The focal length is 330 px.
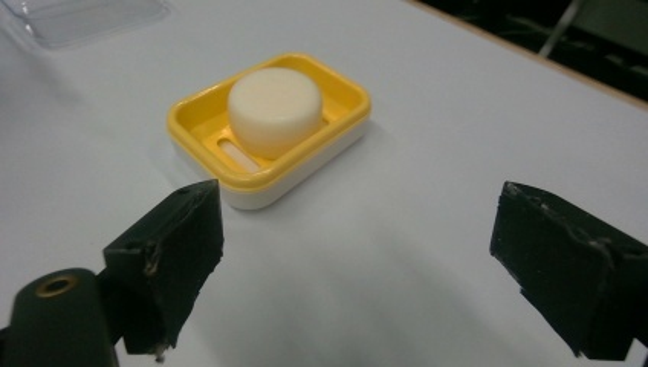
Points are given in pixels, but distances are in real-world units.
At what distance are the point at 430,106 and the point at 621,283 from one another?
0.877ft

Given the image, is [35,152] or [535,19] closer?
[35,152]

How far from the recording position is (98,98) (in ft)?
0.903

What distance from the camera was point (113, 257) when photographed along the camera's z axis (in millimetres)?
61

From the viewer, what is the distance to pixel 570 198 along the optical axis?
252 millimetres

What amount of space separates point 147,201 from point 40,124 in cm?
11.9

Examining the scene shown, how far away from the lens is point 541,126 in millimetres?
305

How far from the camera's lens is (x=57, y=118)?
0.844ft

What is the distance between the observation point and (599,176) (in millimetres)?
269

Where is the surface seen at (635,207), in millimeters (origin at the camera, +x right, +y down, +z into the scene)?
(238, 18, 252)

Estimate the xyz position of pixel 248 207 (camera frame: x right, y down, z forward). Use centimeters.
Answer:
(-4.7, 1.5, 20.6)

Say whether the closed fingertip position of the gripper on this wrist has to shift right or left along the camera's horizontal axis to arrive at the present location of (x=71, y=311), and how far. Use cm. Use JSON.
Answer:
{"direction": "left", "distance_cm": 5.0}

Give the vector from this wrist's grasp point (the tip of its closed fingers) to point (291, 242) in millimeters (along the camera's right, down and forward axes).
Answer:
(-29, 30, 96)

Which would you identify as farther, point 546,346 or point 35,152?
point 35,152

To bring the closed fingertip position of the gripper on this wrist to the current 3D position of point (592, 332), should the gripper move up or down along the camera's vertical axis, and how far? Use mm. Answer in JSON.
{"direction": "down", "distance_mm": 23}

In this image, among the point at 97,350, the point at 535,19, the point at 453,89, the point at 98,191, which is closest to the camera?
the point at 97,350

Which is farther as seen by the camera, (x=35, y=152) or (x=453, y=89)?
(x=453, y=89)

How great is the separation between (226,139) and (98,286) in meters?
0.191

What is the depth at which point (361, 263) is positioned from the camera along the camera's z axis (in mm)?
203

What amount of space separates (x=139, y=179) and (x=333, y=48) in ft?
0.779

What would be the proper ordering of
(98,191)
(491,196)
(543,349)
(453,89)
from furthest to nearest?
1. (453,89)
2. (491,196)
3. (98,191)
4. (543,349)

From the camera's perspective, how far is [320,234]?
0.699 feet

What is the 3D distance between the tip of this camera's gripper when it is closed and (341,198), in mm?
121

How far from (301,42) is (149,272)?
0.342 m

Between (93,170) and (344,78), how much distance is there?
0.632ft

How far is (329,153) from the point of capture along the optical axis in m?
0.231

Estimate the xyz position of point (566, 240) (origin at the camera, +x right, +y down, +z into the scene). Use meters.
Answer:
(0.051, 0.012, 0.069)
